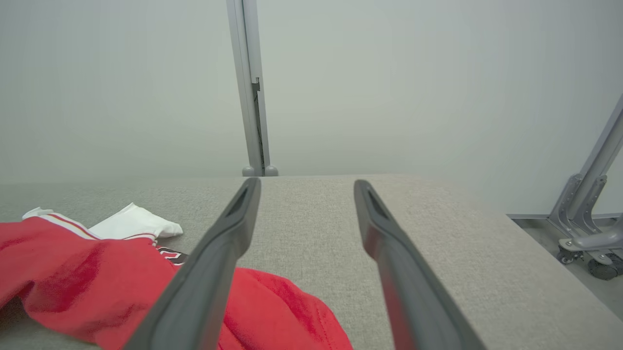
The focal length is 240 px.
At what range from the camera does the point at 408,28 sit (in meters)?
0.55

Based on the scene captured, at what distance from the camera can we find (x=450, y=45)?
57.1cm

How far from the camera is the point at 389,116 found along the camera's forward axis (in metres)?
0.66

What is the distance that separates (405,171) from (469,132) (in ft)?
0.67

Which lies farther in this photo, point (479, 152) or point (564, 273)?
point (479, 152)

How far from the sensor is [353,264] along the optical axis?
0.25 metres

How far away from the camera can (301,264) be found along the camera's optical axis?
9.91 inches

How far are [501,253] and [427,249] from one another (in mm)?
89

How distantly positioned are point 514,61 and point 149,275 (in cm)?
84.2

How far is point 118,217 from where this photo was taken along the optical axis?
0.32 m

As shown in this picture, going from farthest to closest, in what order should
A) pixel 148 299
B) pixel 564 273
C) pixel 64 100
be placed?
pixel 64 100, pixel 564 273, pixel 148 299

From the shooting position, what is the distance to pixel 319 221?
12.41 inches

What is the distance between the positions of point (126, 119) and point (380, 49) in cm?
71.1

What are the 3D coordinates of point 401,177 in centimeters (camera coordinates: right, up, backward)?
(16.7, -1.0, -43.8)

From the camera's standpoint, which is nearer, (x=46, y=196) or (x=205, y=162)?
(x=46, y=196)

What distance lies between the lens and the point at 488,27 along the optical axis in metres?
0.55

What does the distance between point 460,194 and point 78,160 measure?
3.395 ft

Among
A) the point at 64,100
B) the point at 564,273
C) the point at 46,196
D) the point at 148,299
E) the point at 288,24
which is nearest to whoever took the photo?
the point at 148,299

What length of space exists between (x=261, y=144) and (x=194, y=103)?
0.21 metres

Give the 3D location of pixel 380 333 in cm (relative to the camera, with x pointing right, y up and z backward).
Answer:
(5.8, -13.4, -19.4)

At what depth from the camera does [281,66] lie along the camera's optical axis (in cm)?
59.6

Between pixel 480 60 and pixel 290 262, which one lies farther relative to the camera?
pixel 480 60

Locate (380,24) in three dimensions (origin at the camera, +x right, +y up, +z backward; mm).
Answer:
(165, 348, -551)
